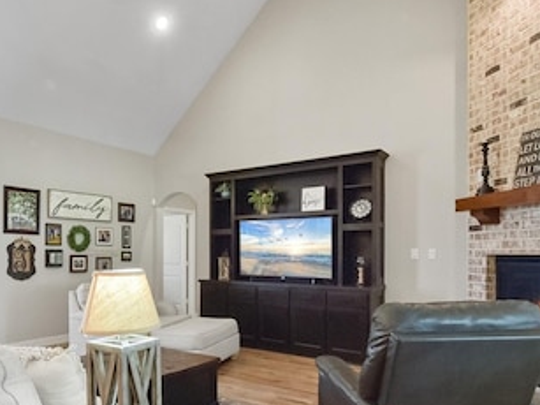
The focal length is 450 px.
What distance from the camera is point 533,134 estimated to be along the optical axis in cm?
392

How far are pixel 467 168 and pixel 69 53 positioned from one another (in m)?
4.33

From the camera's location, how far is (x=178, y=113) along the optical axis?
6.85 m

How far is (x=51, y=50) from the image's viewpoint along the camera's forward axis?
4.80 m

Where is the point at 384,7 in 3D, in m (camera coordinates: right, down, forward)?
(1.18, -2.09, 5.55)

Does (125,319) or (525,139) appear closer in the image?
(125,319)

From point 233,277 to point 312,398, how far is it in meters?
2.61

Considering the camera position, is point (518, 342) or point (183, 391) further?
point (183, 391)

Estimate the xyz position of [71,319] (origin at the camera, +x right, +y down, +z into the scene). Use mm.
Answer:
(-2289, 1335, 4764)

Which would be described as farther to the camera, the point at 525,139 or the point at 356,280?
the point at 356,280

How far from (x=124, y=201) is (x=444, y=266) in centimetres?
439

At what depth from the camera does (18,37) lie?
4459 millimetres

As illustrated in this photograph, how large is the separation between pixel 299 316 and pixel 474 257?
191 centimetres

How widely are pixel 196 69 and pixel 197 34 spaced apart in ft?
1.92

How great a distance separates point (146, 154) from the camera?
23.3ft

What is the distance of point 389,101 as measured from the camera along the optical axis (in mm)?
5430

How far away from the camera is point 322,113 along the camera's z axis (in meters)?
5.85

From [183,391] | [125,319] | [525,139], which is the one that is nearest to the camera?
[125,319]

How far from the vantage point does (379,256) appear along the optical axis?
520cm

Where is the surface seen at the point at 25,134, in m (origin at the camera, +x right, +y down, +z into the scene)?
(-3.06, -0.84, 5.36)

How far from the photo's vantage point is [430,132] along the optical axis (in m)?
5.15

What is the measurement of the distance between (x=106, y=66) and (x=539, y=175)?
4497 mm

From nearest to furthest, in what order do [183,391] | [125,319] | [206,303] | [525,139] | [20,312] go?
[125,319]
[183,391]
[525,139]
[20,312]
[206,303]
